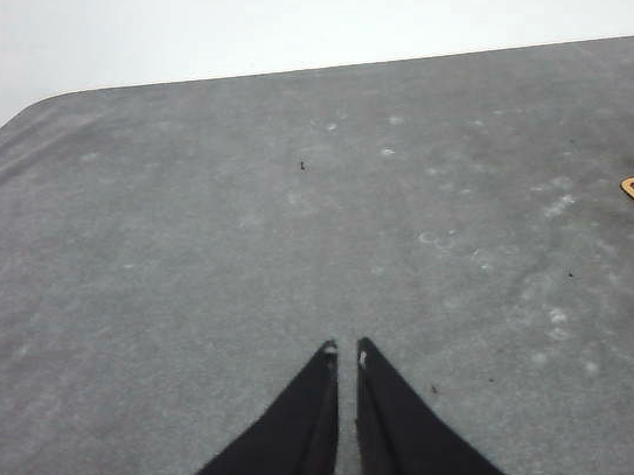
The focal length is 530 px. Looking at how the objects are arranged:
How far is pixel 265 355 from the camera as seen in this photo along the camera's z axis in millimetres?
286

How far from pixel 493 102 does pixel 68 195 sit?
410 millimetres

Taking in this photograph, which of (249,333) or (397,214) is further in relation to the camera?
(397,214)

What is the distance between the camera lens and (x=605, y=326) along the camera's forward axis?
0.273m

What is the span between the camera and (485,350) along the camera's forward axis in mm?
269

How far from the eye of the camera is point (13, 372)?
298 millimetres

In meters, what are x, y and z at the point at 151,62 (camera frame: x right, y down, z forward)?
(-0.212, -0.226, 0.695)

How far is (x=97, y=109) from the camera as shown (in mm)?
649

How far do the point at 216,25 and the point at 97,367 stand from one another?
0.503 meters

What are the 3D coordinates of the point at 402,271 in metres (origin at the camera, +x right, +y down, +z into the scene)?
(0.053, 0.021, 0.329)

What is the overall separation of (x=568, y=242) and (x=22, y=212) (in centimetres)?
41.7

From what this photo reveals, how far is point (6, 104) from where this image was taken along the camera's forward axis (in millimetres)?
726

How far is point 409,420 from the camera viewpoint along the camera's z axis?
0.086 meters

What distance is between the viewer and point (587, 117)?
1.574ft

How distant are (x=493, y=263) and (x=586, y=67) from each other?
0.390 metres

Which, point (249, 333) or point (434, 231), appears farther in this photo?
point (434, 231)

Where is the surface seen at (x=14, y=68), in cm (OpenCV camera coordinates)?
(-38.5, -21.7, 70.0)

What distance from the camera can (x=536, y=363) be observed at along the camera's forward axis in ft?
0.846

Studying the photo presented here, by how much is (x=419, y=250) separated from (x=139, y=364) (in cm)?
18.0

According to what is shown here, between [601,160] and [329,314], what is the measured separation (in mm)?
266

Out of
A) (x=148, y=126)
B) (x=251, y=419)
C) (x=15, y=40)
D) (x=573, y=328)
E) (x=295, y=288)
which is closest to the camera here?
(x=251, y=419)

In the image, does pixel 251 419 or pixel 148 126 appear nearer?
pixel 251 419

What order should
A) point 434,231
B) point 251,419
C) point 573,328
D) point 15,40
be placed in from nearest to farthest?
point 251,419, point 573,328, point 434,231, point 15,40
